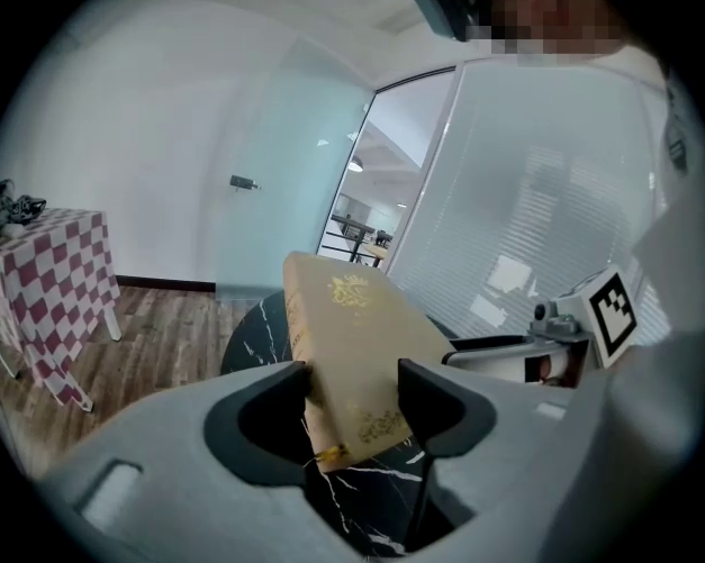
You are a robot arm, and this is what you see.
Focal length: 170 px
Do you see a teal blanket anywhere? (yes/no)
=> no
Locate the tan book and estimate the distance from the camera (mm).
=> column 355, row 333, 120 mm
